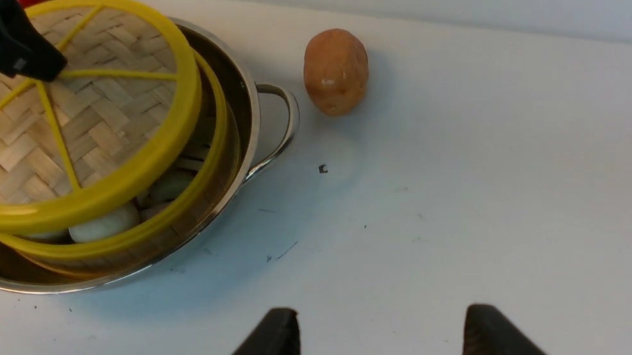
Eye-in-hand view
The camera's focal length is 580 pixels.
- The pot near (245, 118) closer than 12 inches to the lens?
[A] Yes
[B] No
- B
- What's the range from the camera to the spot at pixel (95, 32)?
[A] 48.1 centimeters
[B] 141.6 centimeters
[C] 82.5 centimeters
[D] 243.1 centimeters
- A
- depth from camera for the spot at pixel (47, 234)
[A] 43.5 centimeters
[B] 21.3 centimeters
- A
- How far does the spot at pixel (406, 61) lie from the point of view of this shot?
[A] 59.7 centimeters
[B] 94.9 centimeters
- A
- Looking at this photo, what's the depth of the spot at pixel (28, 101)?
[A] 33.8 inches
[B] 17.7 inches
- B
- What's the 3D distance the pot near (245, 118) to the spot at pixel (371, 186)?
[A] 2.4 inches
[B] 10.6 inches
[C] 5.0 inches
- C
